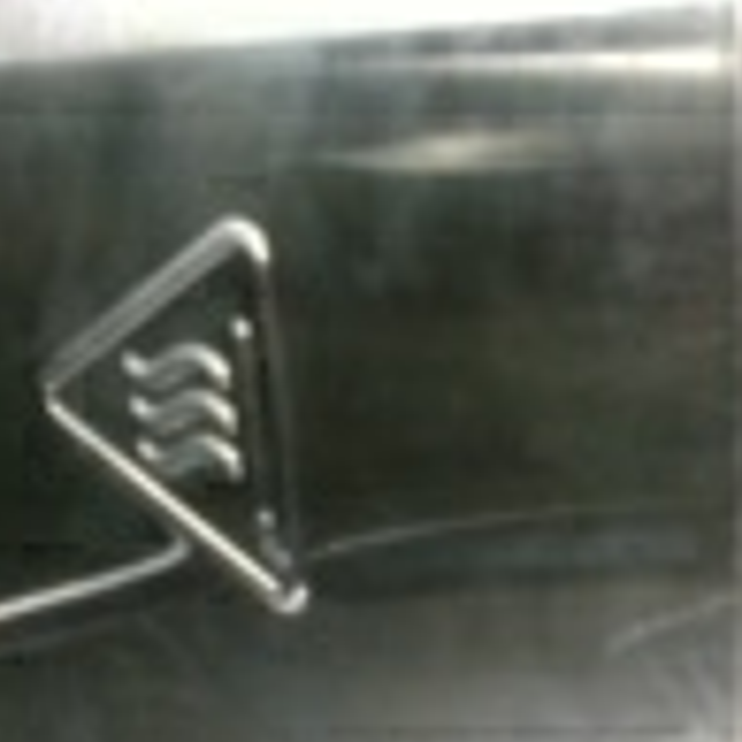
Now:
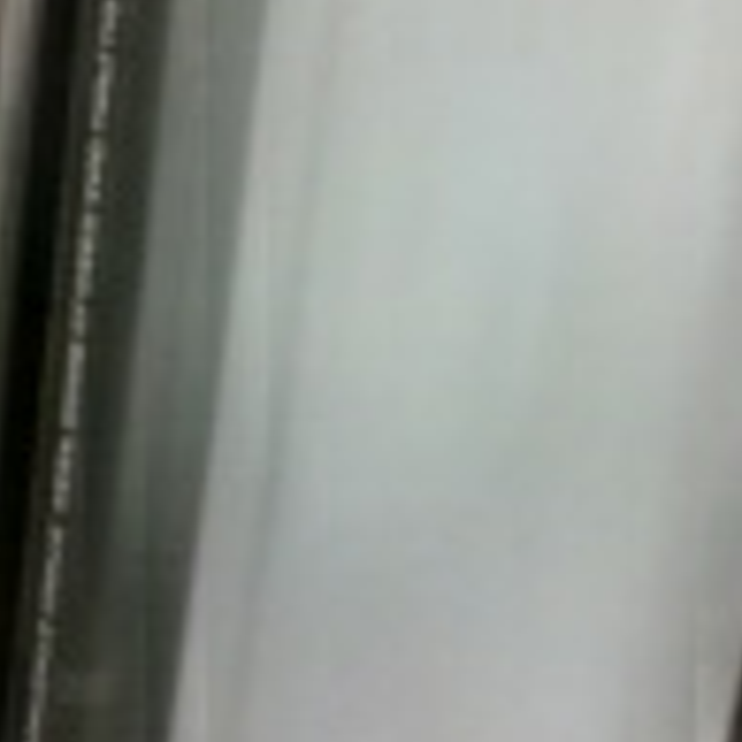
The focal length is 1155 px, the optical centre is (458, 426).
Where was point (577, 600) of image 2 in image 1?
out of view
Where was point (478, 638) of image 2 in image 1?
out of view
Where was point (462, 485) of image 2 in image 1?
out of view
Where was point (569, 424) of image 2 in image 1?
out of view
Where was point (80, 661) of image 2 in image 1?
out of view
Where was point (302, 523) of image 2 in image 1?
out of view
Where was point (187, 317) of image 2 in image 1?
out of view
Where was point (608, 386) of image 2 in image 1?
out of view
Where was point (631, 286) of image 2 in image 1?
out of view
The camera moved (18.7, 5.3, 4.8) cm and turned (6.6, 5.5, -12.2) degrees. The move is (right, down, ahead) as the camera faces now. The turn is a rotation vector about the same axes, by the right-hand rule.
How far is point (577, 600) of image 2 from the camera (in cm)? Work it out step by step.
In image 1: out of view, so can't triangulate
Estimated depth ~ 17.4 cm
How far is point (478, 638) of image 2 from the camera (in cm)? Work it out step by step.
In image 1: out of view, so can't triangulate
Estimated depth ~ 18.3 cm
